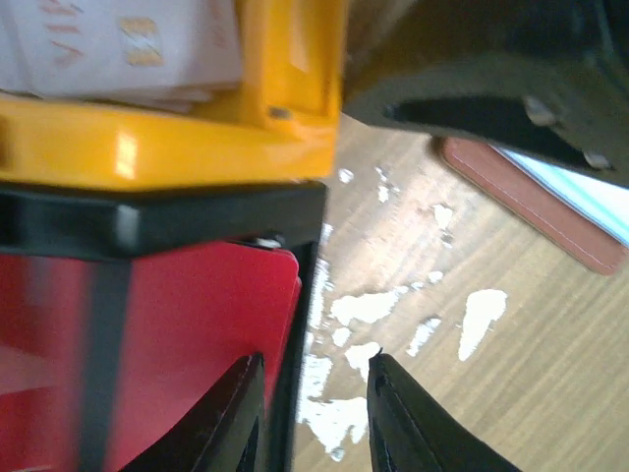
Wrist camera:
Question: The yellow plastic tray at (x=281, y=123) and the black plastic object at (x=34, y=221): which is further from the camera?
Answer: the yellow plastic tray

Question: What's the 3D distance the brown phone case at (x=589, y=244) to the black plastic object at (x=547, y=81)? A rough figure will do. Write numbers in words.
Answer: fifteen centimetres

